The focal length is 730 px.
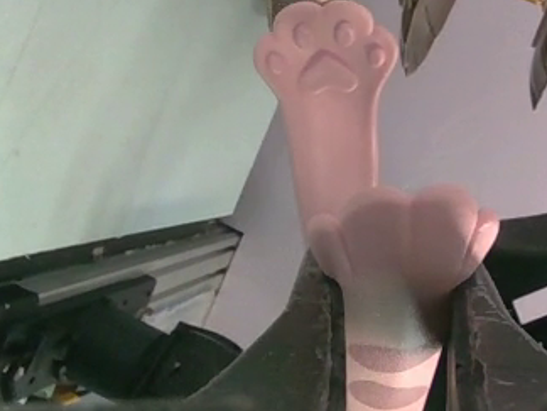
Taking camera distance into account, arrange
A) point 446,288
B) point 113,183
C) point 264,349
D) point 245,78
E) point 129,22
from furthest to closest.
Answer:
point 245,78
point 113,183
point 129,22
point 446,288
point 264,349

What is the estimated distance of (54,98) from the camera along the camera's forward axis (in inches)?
17.97

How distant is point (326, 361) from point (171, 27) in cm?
47.5

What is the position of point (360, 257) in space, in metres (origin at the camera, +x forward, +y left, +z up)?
(0.119, -0.015, -0.009)

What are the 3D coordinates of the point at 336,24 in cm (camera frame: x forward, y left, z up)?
(15.3, -1.4, 3.8)

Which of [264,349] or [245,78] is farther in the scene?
[245,78]

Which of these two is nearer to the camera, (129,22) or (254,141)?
(129,22)

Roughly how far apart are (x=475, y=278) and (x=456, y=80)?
28.53 inches

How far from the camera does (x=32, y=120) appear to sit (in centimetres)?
44.6

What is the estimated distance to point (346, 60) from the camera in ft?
0.508

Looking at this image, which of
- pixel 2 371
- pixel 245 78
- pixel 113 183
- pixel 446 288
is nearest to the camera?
pixel 446 288

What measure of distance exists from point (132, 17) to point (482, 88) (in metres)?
0.446

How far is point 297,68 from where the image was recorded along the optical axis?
15.7 cm

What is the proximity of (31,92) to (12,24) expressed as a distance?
47 mm

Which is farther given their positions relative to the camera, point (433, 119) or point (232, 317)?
point (232, 317)

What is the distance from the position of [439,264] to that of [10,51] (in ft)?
1.116

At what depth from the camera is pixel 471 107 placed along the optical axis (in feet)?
2.624

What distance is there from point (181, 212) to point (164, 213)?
0.110 feet

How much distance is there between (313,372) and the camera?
0.086m

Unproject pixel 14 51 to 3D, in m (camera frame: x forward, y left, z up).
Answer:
(0.407, 0.131, 0.080)

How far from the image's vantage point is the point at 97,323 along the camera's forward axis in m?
0.583

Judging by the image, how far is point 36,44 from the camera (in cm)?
41.8

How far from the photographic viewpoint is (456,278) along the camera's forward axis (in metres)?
0.117
